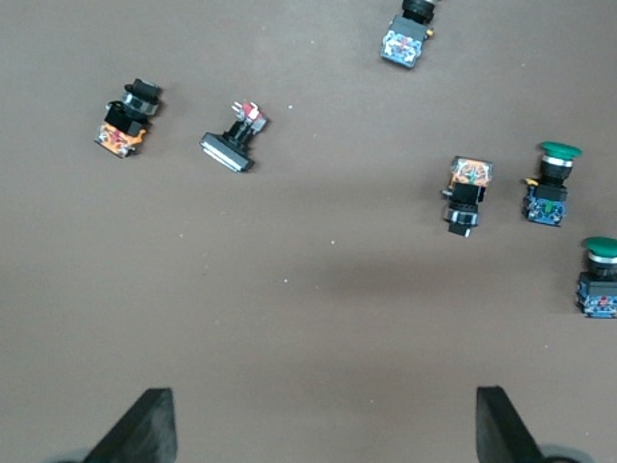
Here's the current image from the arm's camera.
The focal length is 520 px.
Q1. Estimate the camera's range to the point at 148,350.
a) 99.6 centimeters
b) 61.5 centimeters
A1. b) 61.5 centimeters

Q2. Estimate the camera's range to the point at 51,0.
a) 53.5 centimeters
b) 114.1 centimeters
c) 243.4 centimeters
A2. a) 53.5 centimeters

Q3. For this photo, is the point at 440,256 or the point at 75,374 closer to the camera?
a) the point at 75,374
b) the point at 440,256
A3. b) the point at 440,256

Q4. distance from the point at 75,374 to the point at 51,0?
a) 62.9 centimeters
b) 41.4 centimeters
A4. b) 41.4 centimeters

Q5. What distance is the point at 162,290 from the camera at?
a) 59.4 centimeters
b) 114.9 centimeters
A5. a) 59.4 centimeters

